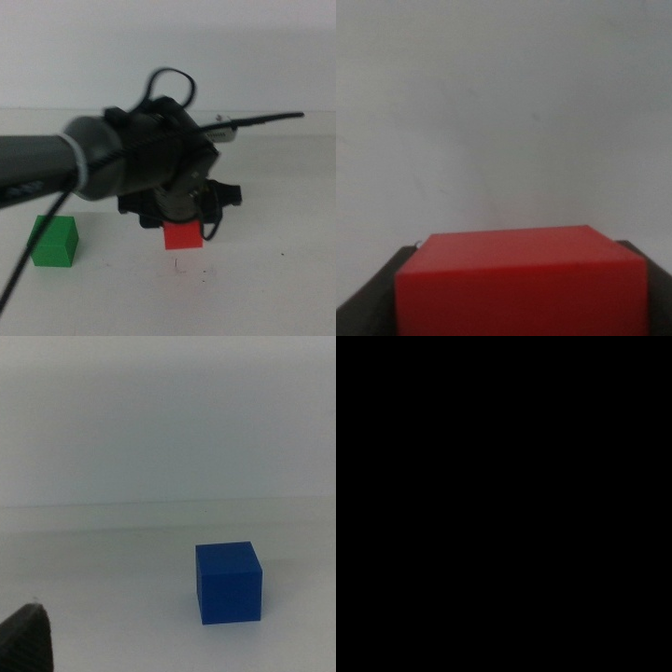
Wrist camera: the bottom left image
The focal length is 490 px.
What's the depth to the spot at (65, 669)? (in m) Format: JSON
Answer:
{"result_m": 0.377}
Measure how far the blue cube at (230, 583) and the spot at (143, 555) are from each other. (in m) Format: JSON
Answer:
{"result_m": 0.160}
What distance separates the blue cube at (230, 583) from the camera? (in m) Format: JSON
Answer:
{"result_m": 0.394}
What distance separates the spot at (143, 555) from the camera? (in m) Format: JSON
Answer:
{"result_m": 0.533}
